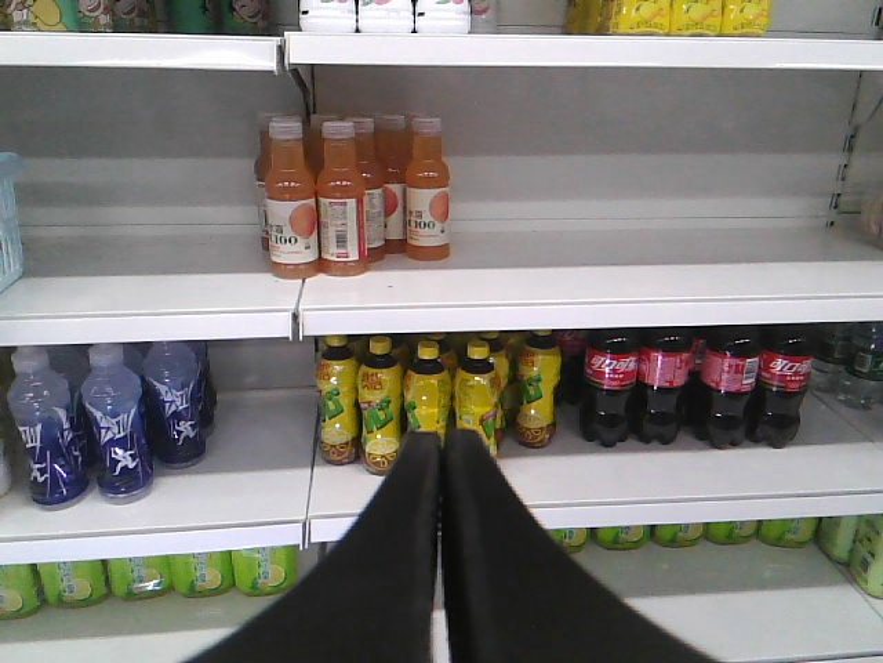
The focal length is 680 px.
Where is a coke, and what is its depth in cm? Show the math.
Pixel: (611, 352)
Opposite edges: (583, 384), (631, 389)
Size in the image = sqrt((631 - 583)^2 + (389 - 384)^2) = 48 px
Physical size ≈ 7.2 cm
Depth = focal length * physical size / size in the image = 680 * 7.2 / 48 = 102.0 cm
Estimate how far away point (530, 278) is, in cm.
91.6
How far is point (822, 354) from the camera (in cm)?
123.8
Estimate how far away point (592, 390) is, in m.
1.053
